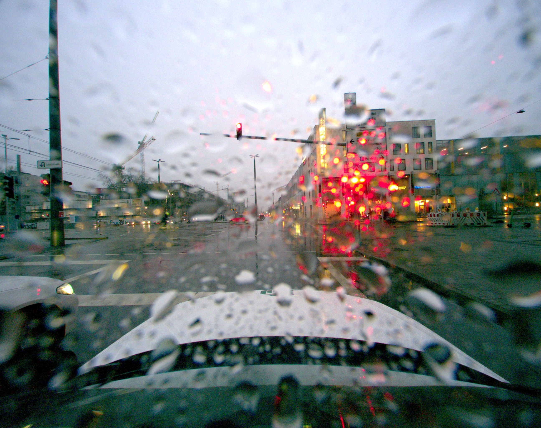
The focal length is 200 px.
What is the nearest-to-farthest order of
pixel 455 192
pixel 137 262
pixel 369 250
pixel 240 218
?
pixel 137 262 < pixel 369 250 < pixel 455 192 < pixel 240 218

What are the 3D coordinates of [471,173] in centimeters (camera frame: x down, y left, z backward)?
(-891, -4588, -4709)

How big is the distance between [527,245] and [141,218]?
252 ft

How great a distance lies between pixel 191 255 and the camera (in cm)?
761

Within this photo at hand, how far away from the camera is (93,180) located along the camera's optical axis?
11.0 meters

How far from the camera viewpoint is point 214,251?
802 cm

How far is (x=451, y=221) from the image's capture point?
15.1 meters

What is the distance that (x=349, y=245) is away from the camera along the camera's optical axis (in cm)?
901

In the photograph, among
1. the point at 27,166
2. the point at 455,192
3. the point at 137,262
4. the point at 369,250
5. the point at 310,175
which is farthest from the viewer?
the point at 310,175

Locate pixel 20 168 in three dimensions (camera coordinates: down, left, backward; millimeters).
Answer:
(-2033, 11883, -9472)

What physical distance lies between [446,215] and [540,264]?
41.1ft

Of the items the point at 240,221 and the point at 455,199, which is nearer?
the point at 455,199

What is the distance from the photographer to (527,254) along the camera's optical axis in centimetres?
573

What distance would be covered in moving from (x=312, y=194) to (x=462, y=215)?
3671cm

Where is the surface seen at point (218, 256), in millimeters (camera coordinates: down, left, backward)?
(1540, 2000, -7210)

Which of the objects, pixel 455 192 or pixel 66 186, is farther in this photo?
pixel 455 192

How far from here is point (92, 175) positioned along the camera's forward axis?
11.0 meters

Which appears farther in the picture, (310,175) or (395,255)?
(310,175)

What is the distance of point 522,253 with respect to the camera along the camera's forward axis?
597cm

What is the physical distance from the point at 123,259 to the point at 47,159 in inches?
318

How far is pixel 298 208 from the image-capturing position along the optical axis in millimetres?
56788

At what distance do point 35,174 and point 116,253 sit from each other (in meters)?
6.56

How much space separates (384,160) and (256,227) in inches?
986
